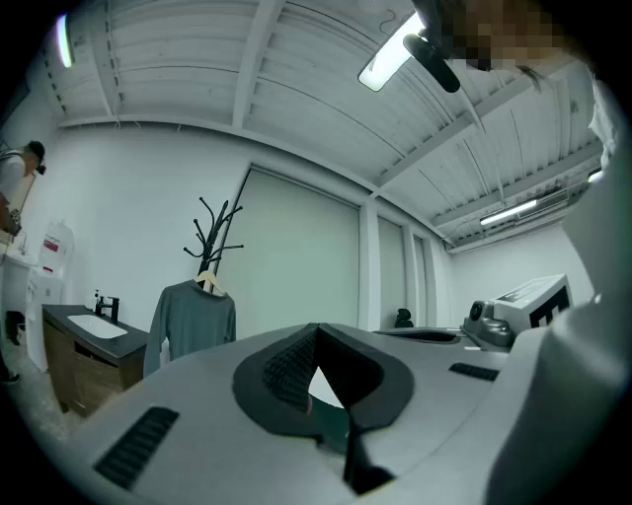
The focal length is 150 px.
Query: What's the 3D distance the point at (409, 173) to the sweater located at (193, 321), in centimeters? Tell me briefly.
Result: From the point at (409, 173) to the sweater located at (193, 321) it is 251.4 cm.
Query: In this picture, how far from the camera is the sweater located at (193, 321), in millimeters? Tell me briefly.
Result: The camera sees the sweater located at (193, 321) at a depth of 580 mm.
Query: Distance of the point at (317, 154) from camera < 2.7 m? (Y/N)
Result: Y
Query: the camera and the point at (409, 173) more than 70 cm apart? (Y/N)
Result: Y
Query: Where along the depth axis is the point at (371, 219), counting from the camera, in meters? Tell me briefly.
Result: In camera coordinates, the point at (371, 219) has a depth of 2.058 m.
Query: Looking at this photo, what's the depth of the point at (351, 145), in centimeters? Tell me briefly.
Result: Seen from the camera, the point at (351, 145) lies at a depth of 156.4 cm.
